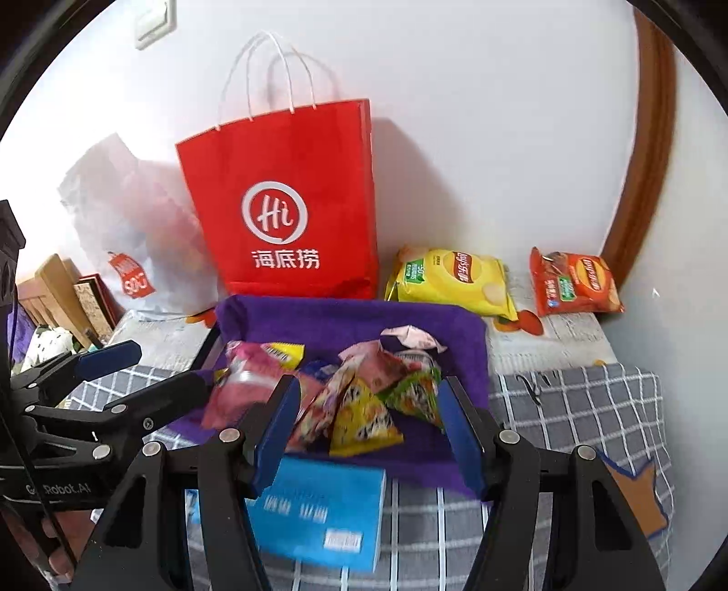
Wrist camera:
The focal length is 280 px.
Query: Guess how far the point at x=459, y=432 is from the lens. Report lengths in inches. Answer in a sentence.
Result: The distance from the camera to the point at x=459, y=432 is 3.5 inches.
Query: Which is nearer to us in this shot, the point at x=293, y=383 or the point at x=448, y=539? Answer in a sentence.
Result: The point at x=293, y=383 and the point at x=448, y=539 differ in depth, and the closer of them is the point at x=293, y=383.
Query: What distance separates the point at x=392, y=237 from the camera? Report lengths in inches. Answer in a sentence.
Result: From the viewpoint of this photo, the point at x=392, y=237 is 17.2 inches away.
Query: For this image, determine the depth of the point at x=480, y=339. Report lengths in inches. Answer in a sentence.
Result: The point at x=480, y=339 lies at roughly 12.5 inches from the camera.
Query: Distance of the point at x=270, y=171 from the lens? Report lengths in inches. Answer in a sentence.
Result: The distance between the camera and the point at x=270, y=171 comes out to 10.4 inches.
